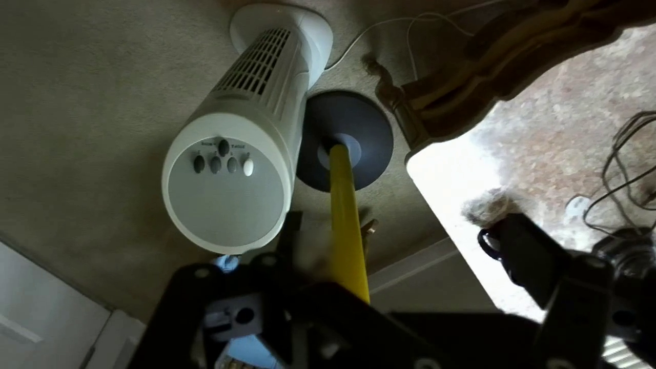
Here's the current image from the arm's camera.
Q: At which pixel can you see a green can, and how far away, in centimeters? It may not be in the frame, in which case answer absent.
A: absent
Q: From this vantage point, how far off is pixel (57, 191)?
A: About 127 cm.
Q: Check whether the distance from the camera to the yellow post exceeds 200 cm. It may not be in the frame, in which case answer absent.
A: No.
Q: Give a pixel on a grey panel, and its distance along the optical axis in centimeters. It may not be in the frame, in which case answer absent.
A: (225, 205), 44 cm
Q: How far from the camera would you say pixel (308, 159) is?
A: About 119 cm.
